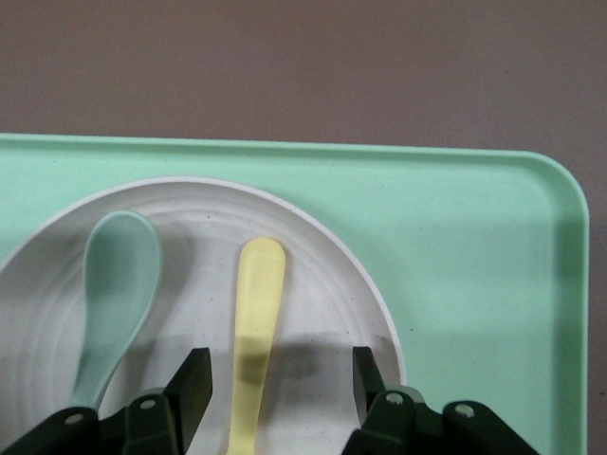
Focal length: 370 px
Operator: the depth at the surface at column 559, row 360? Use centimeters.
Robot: The surface at column 559, row 360 sits about 19.1 centimeters away.
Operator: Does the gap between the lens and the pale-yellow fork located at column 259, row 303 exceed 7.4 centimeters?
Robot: Yes
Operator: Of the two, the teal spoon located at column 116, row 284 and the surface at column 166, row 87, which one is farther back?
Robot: It's the surface at column 166, row 87.
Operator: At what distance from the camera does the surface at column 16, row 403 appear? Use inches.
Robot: Maybe 6.7 inches.
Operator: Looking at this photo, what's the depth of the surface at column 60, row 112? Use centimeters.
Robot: It's about 19.2 centimeters away.
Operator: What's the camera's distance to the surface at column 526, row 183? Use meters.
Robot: Roughly 0.194 meters.
